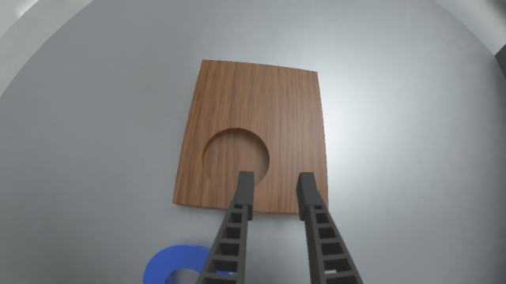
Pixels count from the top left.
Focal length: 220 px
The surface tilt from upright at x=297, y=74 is 90 deg.
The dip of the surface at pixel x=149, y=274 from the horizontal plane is 0 deg.
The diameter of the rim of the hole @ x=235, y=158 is 5.1 cm.
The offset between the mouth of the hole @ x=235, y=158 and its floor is 1.0 cm.
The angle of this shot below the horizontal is 66 deg.
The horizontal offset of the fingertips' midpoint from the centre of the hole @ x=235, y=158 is 3.4 cm.
